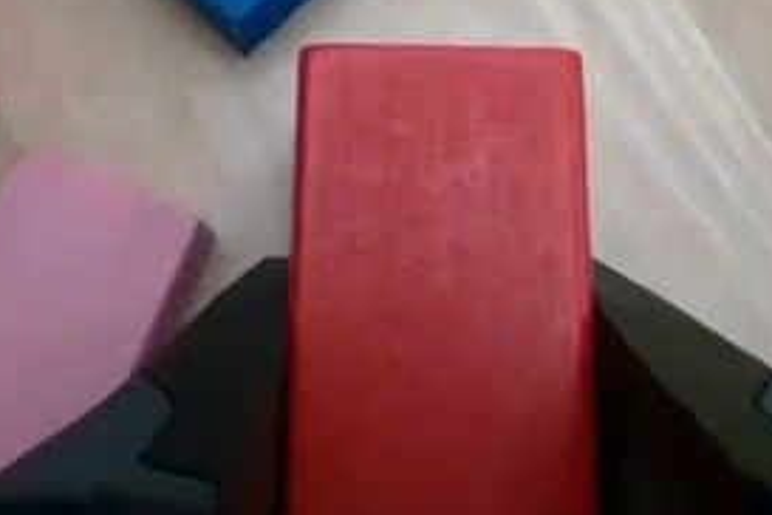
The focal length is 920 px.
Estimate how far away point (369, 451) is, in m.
0.08
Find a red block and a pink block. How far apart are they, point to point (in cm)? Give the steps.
Red block: at (442, 485), depth ≈ 8.4 cm
Pink block: at (72, 284), depth ≈ 10.6 cm
Difference in the image plane ≈ 4.3 cm
Depth difference = 10.6 - 8.4 = 2.2 cm
Straight-line distance = √(difference in the image plane² + depth difference²) = √(4.3² + 2.2²) = 4.8 cm
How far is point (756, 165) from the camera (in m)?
0.12
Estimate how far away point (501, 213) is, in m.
0.09
